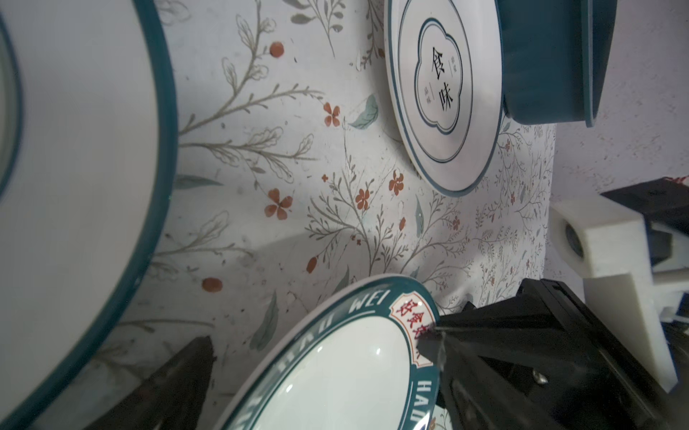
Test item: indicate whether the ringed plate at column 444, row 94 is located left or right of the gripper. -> right
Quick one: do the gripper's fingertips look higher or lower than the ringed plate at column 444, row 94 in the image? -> lower
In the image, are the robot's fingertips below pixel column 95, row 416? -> no
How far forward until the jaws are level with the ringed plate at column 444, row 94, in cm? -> 14.9 centimetres
